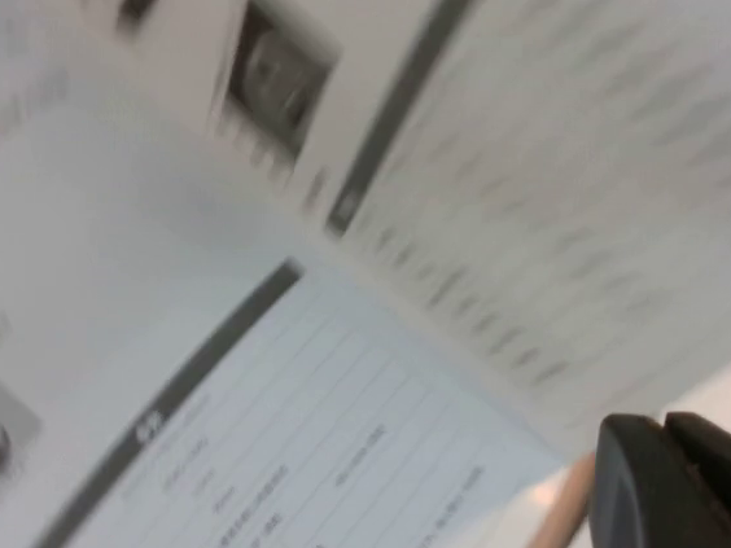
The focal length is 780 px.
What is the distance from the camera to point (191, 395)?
25.7 centimetres

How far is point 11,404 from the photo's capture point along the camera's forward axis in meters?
0.257

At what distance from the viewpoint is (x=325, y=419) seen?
26.0 centimetres

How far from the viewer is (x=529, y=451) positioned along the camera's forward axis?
27.2cm

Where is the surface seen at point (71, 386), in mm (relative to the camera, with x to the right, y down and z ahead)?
(-96, 37, 257)

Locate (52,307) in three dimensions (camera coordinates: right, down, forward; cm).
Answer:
(-10.4, 1.1, 25.9)

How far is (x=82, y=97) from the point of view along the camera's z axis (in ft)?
0.917

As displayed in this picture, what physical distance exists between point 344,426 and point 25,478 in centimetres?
10.6

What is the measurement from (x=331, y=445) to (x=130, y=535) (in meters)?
0.071

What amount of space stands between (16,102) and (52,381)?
0.320 feet

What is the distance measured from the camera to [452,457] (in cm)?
26.5

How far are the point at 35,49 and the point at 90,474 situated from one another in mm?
152

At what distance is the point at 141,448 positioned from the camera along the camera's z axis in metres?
0.255

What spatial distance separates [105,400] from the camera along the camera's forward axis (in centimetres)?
25.6
